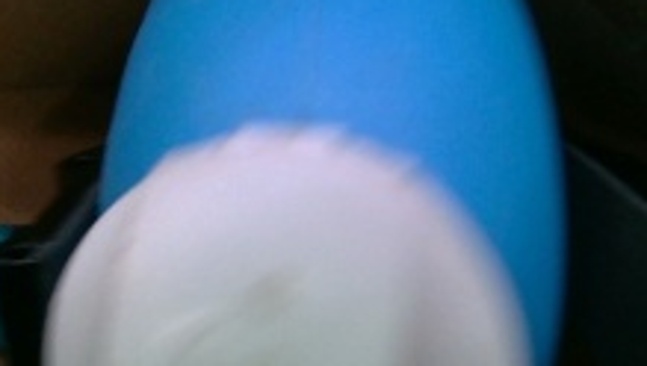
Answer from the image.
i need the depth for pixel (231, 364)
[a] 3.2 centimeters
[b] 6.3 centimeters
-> b
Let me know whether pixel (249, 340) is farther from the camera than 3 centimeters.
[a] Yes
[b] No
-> a
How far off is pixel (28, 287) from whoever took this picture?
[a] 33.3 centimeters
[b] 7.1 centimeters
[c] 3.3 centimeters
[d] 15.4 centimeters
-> b
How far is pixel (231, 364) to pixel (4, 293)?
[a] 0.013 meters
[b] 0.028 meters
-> b
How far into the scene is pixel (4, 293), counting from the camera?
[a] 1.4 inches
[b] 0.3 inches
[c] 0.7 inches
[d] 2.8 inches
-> d
